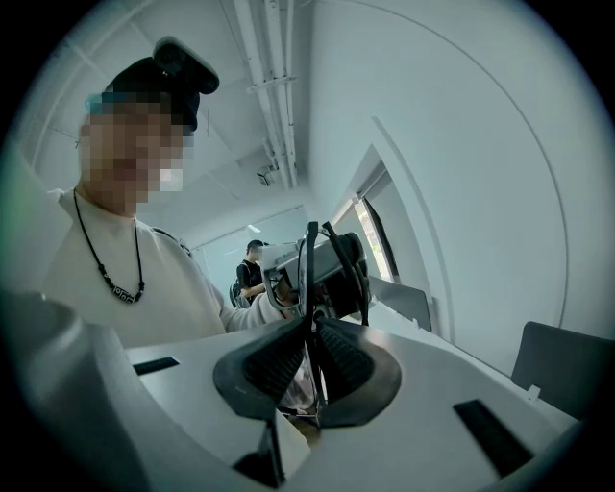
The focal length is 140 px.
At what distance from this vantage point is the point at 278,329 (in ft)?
0.29

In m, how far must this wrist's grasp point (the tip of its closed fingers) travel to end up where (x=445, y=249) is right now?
0.65

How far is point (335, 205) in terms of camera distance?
5.159 ft

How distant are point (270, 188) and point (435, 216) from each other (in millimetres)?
2717

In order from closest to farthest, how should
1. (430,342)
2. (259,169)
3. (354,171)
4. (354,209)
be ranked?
1. (430,342)
2. (354,171)
3. (354,209)
4. (259,169)

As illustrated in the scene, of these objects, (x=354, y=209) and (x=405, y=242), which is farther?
(x=354, y=209)

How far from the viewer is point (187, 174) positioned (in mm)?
2183

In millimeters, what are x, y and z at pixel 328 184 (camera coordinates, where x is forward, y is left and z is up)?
(1587, -194, 719)

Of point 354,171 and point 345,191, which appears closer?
point 354,171

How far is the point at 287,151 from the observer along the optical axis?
1704 mm

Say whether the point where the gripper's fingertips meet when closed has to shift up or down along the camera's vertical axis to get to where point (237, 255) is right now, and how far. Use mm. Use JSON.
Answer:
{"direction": "down", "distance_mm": 115}

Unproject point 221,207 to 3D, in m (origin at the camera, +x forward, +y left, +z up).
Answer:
(2.602, 1.812, 0.793)

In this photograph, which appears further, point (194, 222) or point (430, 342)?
point (194, 222)

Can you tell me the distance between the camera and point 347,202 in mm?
1515

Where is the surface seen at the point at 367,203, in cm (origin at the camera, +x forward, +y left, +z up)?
(130.4, -53.8, 41.2)

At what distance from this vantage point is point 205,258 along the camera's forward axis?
100.89 inches

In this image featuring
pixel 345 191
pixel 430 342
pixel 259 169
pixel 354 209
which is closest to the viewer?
pixel 430 342

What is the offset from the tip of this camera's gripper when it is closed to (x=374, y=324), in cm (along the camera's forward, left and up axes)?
(71.0, -40.8, -44.4)

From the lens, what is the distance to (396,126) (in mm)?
455

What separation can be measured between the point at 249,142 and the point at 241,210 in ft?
4.15

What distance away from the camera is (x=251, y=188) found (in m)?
2.63

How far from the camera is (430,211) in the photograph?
1.575ft

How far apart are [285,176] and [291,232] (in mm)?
976

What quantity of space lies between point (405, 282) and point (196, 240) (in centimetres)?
357.3

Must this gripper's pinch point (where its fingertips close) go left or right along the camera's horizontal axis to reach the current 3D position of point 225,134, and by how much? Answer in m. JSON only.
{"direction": "left", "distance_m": 1.341}

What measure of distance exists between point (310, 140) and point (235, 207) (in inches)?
74.41

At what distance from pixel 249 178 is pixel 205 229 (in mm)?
1382
